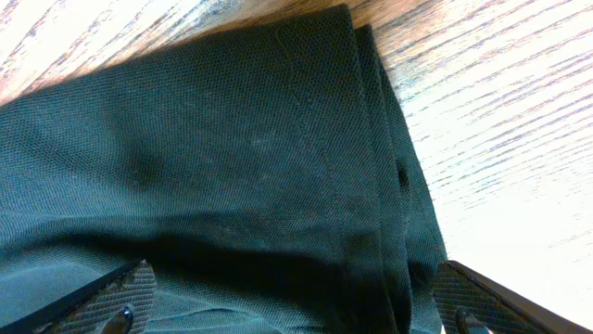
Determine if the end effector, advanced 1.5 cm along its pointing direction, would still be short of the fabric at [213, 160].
yes
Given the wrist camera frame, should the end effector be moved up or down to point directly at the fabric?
up
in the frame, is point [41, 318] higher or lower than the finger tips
lower
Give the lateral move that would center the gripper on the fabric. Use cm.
3.1 cm to the left
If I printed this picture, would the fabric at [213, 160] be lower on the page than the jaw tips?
no
